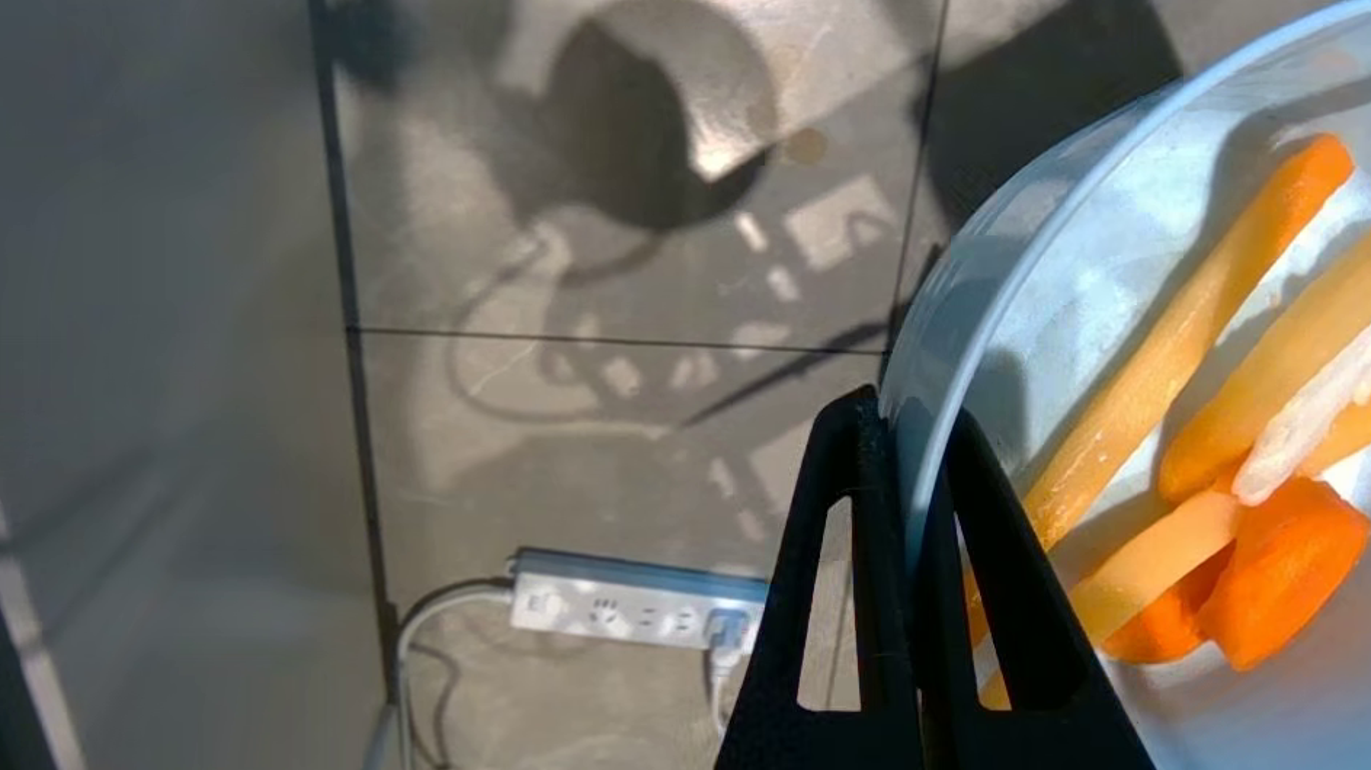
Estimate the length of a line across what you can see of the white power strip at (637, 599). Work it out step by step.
Actual span ≈ 6.3 cm
Edge pixels: (633, 641), (642, 563)
Apparent span = √((642 − 633)² + (641 − 563)²) = 79 px
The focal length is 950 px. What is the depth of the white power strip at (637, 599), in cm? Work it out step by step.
Depth = focal length × actual span ÷ apparent span = 950 × 6.3 ÷ 79 = 75.8 cm
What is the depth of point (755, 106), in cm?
61.6
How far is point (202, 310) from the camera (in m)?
0.365
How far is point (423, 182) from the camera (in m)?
0.600
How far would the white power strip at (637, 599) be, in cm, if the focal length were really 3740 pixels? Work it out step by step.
Depth = focal length × actual span ÷ apparent span = 3740 × 6.3 ÷ 79 = 298.3 cm
